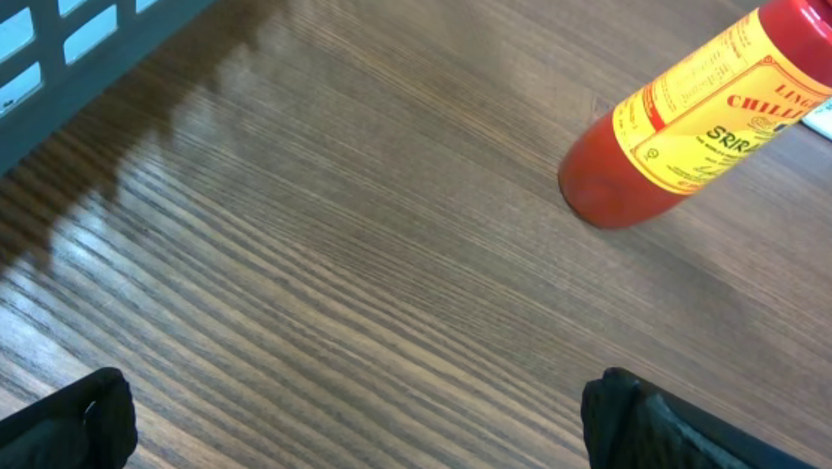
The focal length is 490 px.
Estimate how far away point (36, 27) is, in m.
0.140
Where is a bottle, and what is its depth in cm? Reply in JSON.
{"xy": [762, 75], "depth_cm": 19.2}
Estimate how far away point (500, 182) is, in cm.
27.5
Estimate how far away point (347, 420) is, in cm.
18.9
